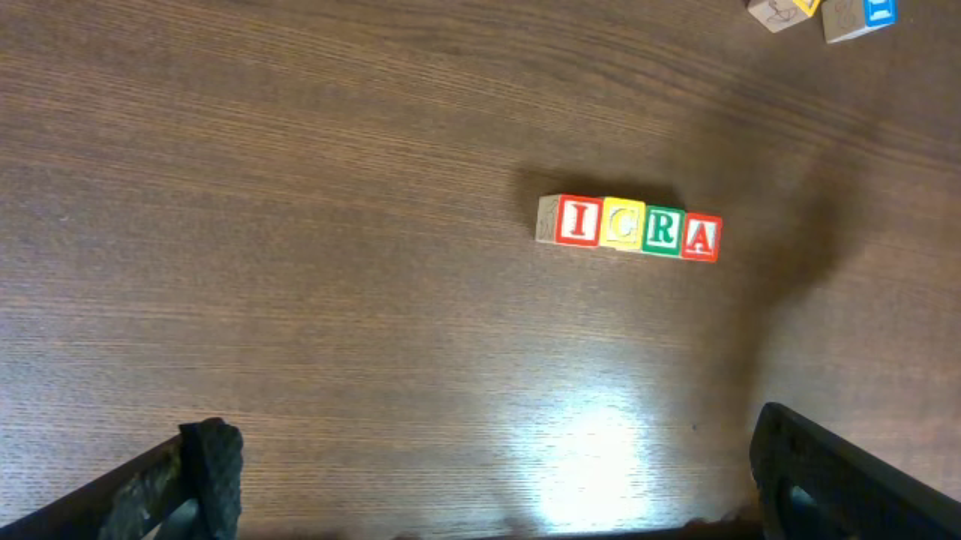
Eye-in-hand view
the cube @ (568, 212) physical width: 3.8 cm
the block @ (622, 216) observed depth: 30.2 cm
